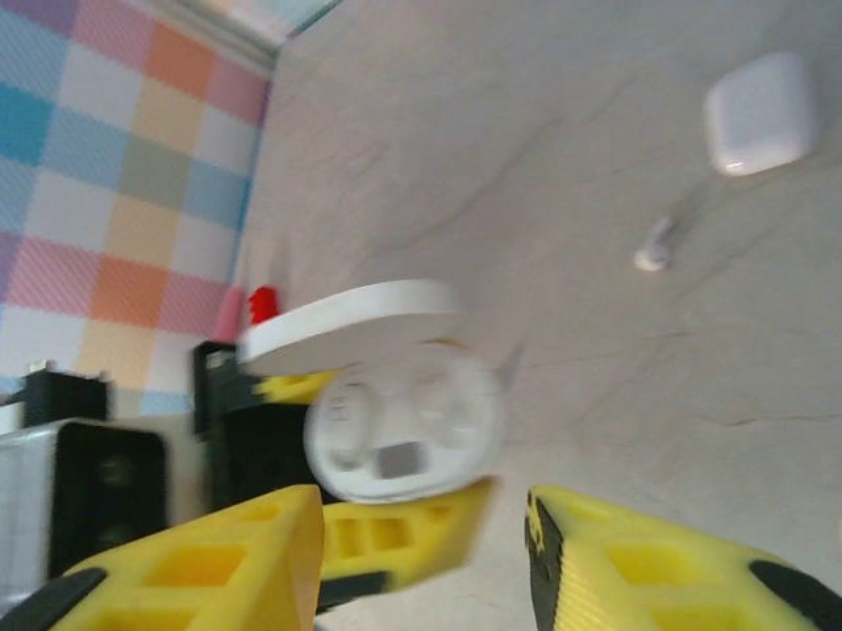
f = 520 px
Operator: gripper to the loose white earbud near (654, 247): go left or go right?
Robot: Right
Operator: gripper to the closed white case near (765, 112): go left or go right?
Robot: Right
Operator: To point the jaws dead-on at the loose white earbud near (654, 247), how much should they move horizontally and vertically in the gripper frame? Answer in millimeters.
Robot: 135 millimeters to the right, then 22 millimeters down
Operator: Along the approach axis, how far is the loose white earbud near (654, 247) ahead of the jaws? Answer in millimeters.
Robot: 216 millimeters
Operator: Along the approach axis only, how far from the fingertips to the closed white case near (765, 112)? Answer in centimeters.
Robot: 20.8 centimeters
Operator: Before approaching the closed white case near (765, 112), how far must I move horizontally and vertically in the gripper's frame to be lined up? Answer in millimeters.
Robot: 172 millimeters to the right, then 51 millimeters up
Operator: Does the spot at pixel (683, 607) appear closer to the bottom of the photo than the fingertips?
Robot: Yes
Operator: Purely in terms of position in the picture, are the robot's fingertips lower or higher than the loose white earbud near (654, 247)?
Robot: Lower
